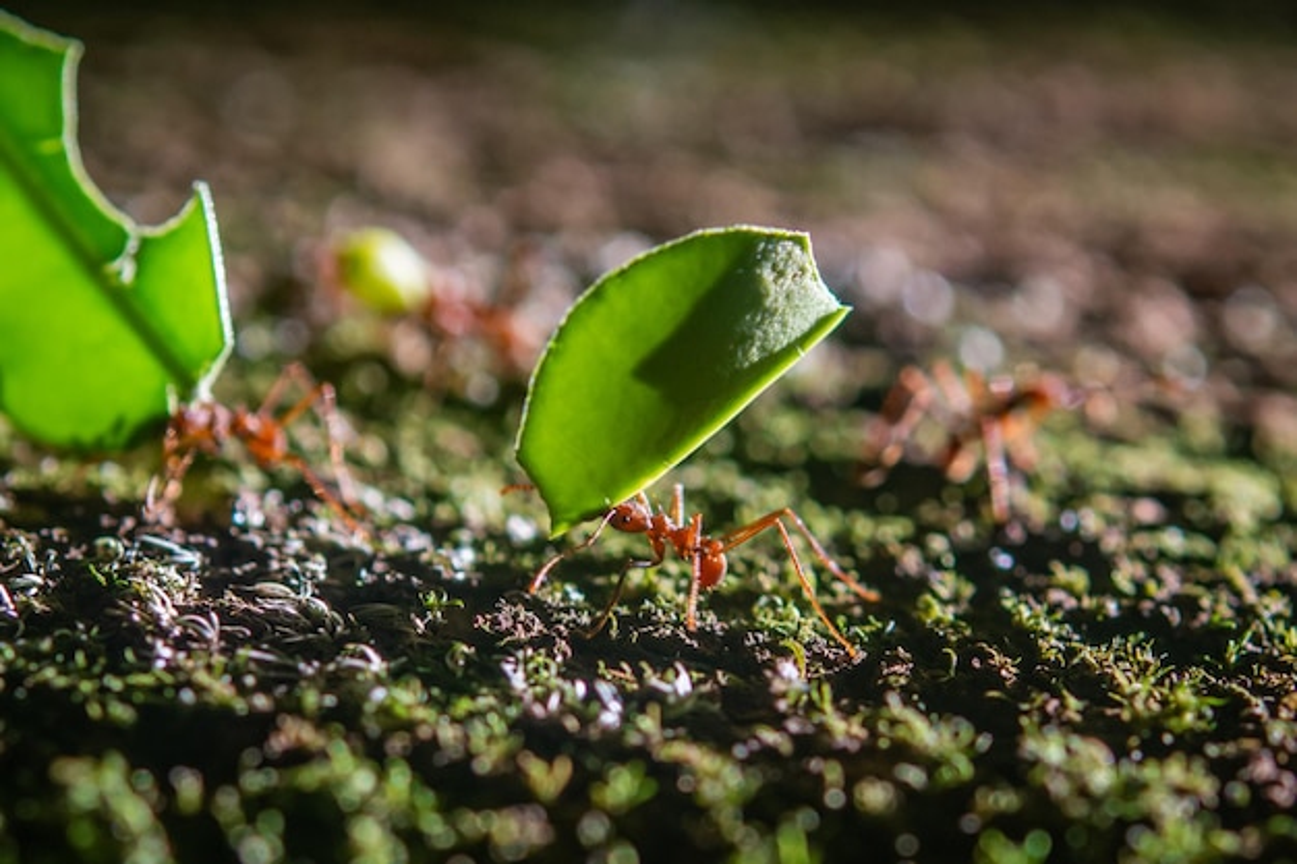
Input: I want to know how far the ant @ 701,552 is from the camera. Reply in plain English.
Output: The range from the camera to the ant @ 701,552 is 3.0 in.
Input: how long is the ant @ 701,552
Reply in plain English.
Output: Physically, the ant @ 701,552 is about 0.6 in in length.
